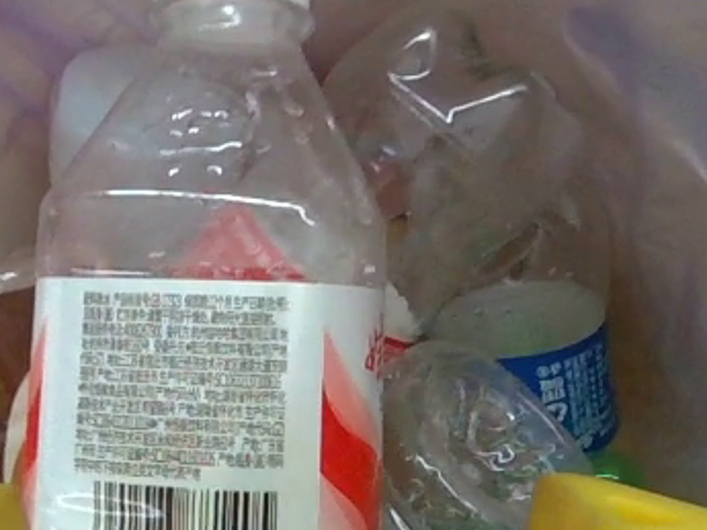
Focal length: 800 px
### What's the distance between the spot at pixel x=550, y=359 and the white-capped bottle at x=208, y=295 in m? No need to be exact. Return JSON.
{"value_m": 0.15}

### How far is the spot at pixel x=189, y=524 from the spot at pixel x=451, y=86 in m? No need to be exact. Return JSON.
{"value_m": 0.12}

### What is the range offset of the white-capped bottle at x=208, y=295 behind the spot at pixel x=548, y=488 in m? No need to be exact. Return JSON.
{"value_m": 0.03}

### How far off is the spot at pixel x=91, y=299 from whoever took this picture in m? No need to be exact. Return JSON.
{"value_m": 0.12}

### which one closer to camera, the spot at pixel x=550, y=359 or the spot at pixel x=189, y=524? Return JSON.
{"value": "spot at pixel x=189, y=524"}

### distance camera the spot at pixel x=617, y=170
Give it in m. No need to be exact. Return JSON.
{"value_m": 0.22}

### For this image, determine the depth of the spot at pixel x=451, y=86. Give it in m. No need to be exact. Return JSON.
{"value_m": 0.19}

